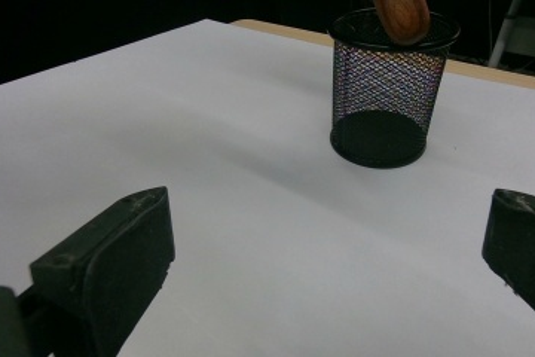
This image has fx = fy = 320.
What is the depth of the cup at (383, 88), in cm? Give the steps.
Real size ≈ 7.5 cm
Opposite edges: (333, 84), (436, 93)
Apparent size = sqrt((436 - 333)^2 + (93 - 84)^2) = 103 px
Depth = focal length * real size / apparent size = 320 * 7.5 / 103 = 23.3 cm
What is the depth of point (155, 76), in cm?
41.1
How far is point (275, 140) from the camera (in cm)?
29.3
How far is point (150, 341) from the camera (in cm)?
16.4
